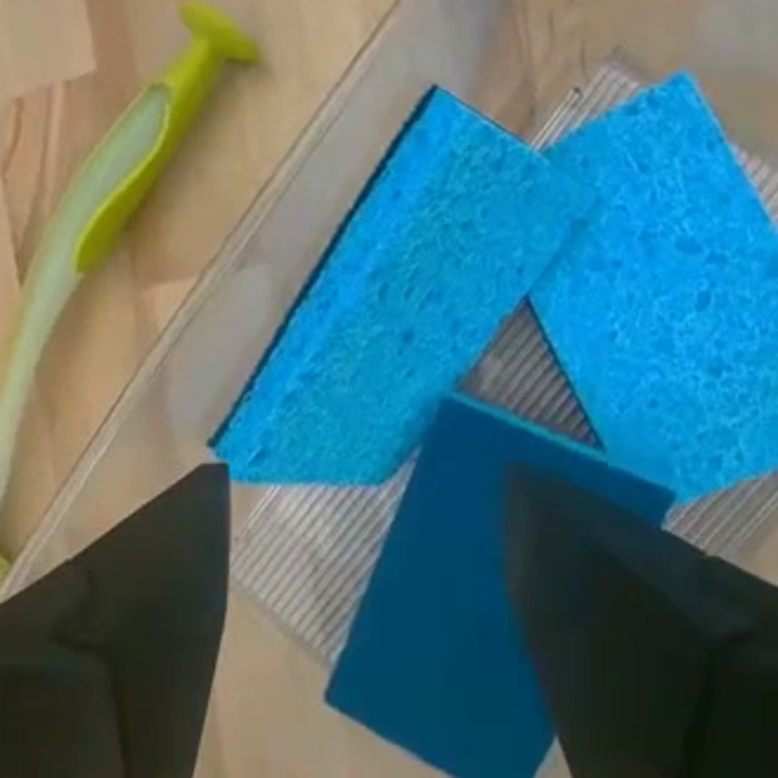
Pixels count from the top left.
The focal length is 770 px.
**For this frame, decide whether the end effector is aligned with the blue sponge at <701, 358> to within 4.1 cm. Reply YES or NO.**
NO.

